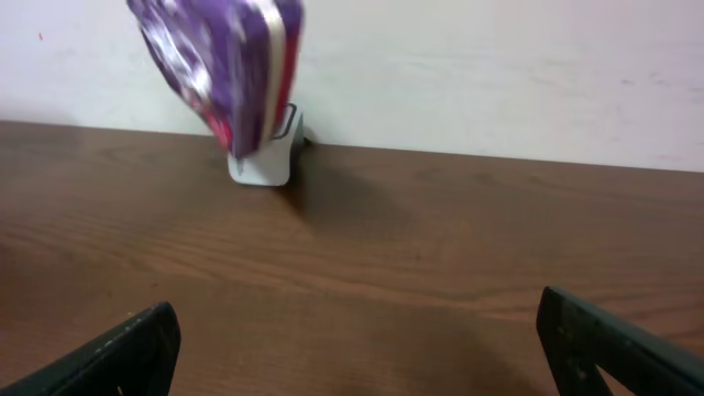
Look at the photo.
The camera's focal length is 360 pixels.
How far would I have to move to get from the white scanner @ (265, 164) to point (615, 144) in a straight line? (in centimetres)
52.4 cm.

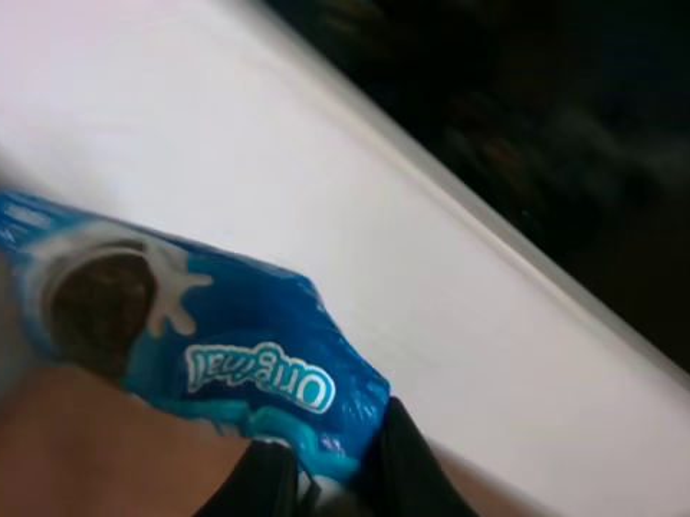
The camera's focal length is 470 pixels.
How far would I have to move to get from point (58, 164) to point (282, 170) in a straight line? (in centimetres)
27.6 cm.

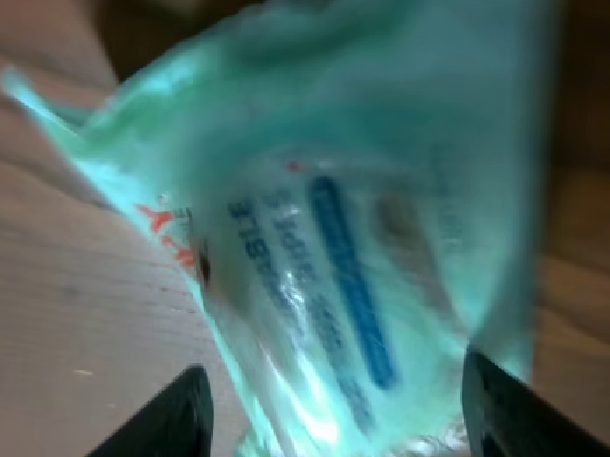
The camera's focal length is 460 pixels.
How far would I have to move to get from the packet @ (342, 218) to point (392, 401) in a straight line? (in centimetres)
4.7 cm.

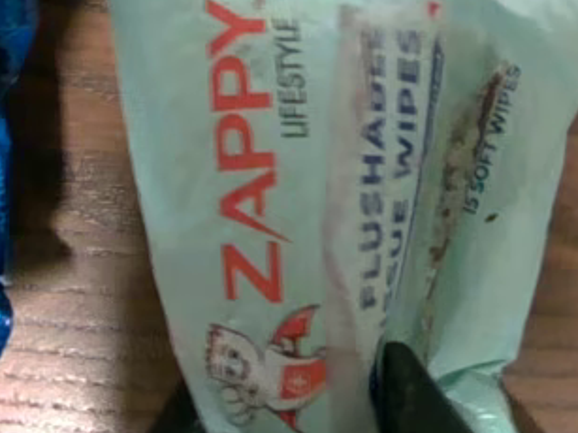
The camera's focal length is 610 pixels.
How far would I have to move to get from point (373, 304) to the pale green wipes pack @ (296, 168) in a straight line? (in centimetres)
2.1 cm.

